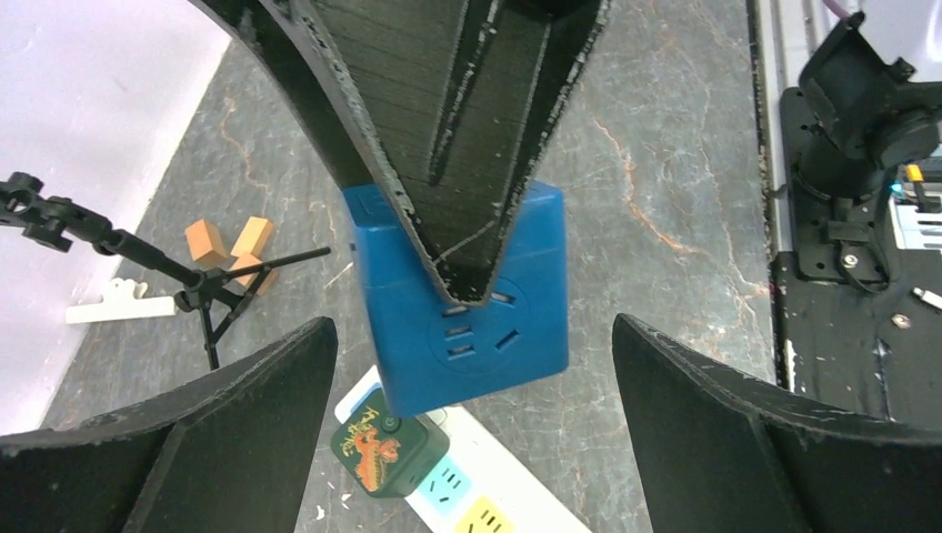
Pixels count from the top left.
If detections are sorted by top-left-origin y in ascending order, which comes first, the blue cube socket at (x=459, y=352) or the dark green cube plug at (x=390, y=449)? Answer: The blue cube socket.
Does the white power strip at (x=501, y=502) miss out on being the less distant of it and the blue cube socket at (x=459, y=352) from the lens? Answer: Yes.
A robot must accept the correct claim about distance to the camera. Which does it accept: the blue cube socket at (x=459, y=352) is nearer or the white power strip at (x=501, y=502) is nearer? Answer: The blue cube socket is nearer.
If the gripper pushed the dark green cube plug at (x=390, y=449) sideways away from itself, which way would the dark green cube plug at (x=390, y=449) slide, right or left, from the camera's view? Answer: Left.
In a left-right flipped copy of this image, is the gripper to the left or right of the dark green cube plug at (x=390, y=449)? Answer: Left.
